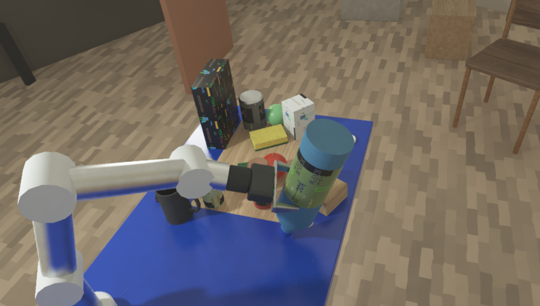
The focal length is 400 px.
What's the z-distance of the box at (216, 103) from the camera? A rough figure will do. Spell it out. forty-three inches
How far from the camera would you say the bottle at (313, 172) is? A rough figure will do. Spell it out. twenty-seven inches
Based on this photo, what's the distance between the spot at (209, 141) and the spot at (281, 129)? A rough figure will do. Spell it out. eight inches
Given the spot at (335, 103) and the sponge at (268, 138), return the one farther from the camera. the spot at (335, 103)
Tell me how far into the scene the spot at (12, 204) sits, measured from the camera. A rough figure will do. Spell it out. ninety-six inches
